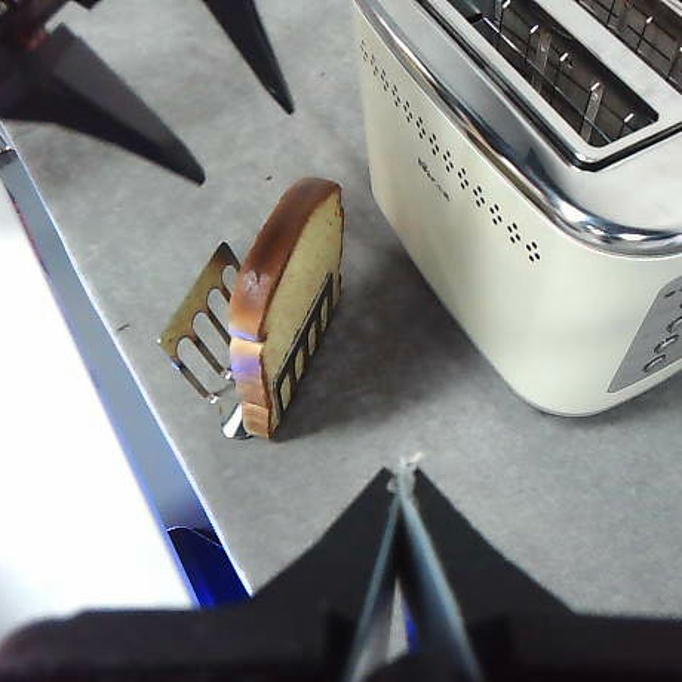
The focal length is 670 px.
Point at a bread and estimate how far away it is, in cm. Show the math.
Position in the image: (286, 289)
Edge pixels: (241, 399), (330, 183)
Span in the image = √((330 − 241)² + (399 − 183)²) = 234 px
Actual span ≈ 12.3 cm
Depth = focal length × actual span / span in the image = 670 × 12.3 / 234 = 35.2 cm
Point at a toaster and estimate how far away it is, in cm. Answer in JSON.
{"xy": [596, 166], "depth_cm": 27.2}
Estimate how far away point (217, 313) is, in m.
0.454
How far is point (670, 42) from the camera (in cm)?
33.0
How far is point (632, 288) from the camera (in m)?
0.280
